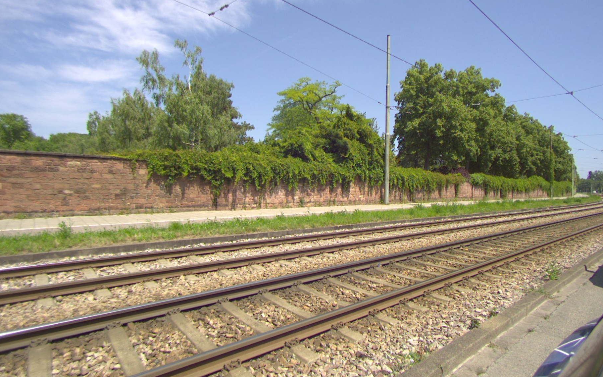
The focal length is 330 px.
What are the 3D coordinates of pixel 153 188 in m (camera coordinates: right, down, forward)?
(-5.91, -0.02, 13.10)

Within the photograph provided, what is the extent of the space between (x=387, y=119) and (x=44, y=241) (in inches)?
820

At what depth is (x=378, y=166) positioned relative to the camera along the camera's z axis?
2353 centimetres

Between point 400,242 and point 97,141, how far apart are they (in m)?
57.3

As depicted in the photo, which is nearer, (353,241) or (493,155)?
(353,241)

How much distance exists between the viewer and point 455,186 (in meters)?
32.5

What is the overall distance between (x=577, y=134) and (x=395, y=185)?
15326mm

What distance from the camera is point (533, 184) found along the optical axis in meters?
51.3

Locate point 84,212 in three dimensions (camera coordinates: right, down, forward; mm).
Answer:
(-7681, 815, 11649)

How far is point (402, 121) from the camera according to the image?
4520 centimetres

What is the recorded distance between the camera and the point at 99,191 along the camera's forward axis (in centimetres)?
1194

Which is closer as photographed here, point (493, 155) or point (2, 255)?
point (2, 255)

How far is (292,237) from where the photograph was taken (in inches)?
356

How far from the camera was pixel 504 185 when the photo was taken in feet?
138

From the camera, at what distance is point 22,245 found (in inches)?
249

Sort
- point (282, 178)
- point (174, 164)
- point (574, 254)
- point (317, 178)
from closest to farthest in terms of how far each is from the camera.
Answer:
point (574, 254) < point (174, 164) < point (282, 178) < point (317, 178)

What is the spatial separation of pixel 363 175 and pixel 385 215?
8301 mm

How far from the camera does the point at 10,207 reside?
10397mm

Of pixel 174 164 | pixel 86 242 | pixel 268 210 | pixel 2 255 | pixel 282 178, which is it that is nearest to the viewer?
pixel 2 255

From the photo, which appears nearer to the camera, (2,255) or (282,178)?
(2,255)

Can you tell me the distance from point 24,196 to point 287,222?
8.54 m

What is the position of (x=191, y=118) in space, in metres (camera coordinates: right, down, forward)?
(-9.14, -5.59, 27.18)

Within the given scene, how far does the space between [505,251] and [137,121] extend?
39.8m
